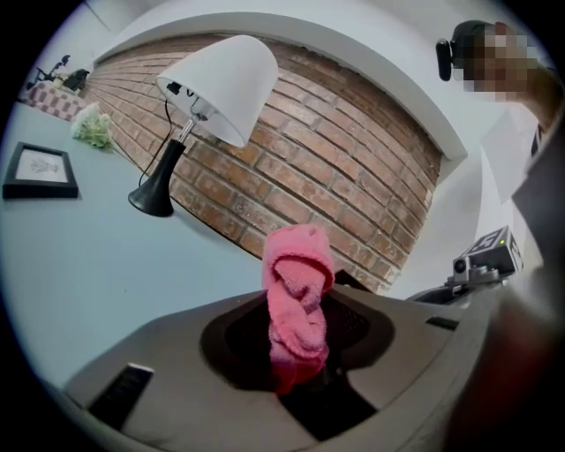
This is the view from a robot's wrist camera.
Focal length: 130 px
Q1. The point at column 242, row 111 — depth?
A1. 15.6 centimeters

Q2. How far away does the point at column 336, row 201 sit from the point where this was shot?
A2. 31.4 centimeters

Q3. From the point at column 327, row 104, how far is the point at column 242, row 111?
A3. 28.4 centimeters

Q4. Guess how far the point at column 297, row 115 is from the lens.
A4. 29.3 centimeters

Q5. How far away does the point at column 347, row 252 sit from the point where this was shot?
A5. 32.3 centimeters

